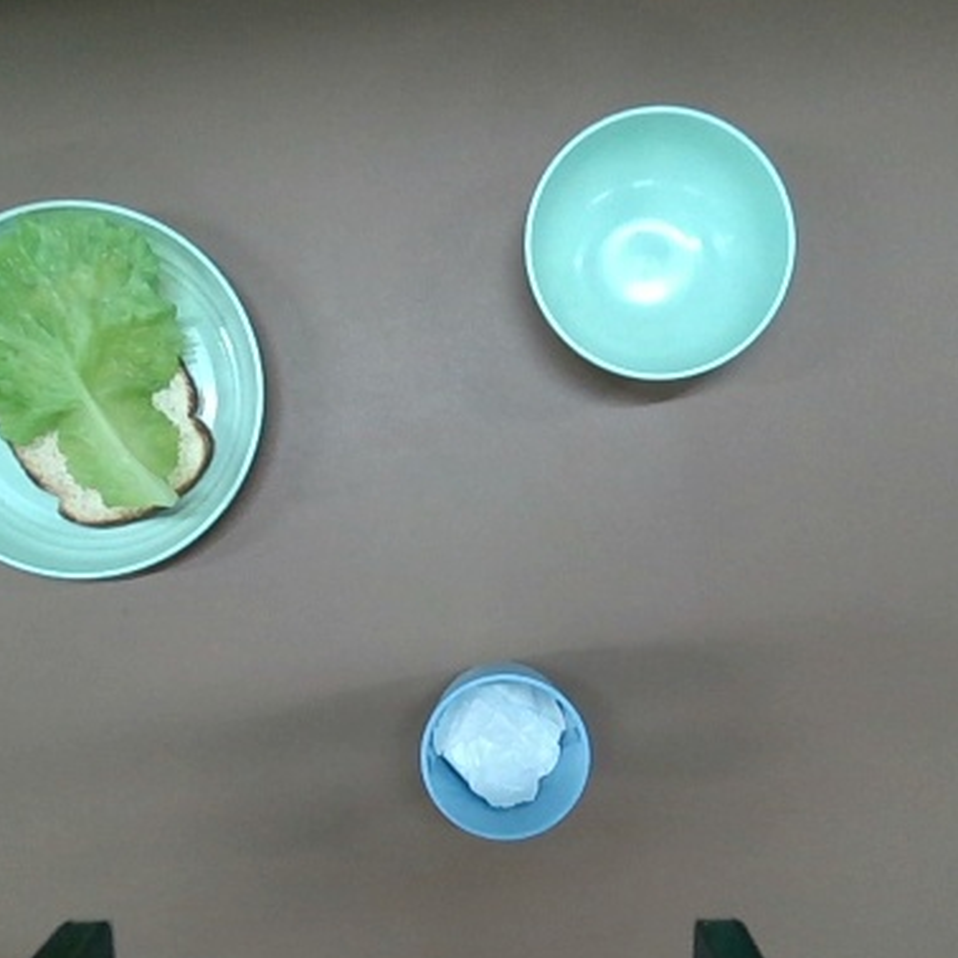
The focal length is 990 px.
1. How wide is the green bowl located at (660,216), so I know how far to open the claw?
About 137 mm
